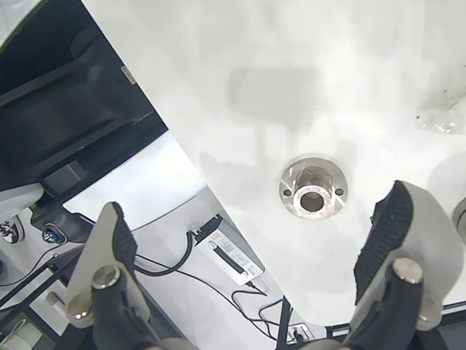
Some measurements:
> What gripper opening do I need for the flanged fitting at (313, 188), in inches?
2.2 inches
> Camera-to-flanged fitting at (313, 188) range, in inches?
8.0 inches
